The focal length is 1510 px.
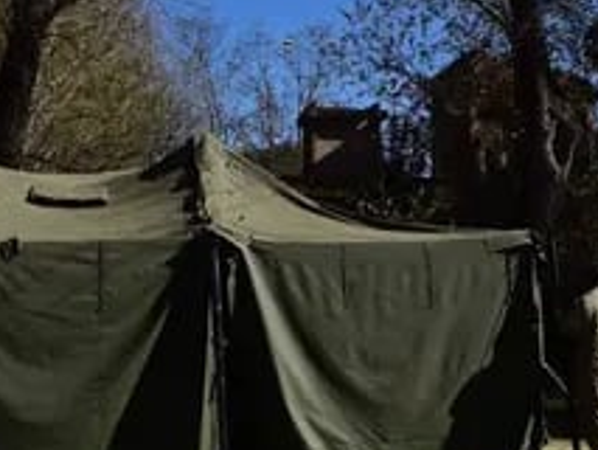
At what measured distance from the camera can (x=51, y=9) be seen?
56.1 ft

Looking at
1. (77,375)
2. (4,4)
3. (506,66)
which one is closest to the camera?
(77,375)

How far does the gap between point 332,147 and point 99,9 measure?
11625 mm

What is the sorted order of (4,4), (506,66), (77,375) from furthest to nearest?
1. (506,66)
2. (4,4)
3. (77,375)

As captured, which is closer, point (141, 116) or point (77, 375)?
point (77, 375)

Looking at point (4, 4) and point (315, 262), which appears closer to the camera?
point (315, 262)

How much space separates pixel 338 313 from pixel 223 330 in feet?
3.25

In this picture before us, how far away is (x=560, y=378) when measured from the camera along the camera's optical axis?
1354 cm

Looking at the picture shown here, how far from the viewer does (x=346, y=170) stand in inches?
1358

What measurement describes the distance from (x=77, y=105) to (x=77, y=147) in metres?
0.79

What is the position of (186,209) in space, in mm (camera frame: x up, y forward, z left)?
(132, 12633, 934)

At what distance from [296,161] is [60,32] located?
23.6 meters

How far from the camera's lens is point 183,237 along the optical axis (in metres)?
12.0

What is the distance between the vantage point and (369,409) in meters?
12.3

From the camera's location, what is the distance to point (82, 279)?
465 inches

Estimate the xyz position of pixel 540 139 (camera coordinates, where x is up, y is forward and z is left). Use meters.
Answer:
(0.97, 17.07, -2.75)

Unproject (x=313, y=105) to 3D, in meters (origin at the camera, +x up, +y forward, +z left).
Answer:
(3.01, 37.93, -0.36)

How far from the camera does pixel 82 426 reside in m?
11.7

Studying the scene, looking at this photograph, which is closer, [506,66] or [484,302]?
[484,302]

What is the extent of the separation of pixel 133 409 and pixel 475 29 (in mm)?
17156

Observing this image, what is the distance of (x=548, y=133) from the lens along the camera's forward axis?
17139 mm

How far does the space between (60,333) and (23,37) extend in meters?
5.89

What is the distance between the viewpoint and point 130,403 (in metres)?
11.9
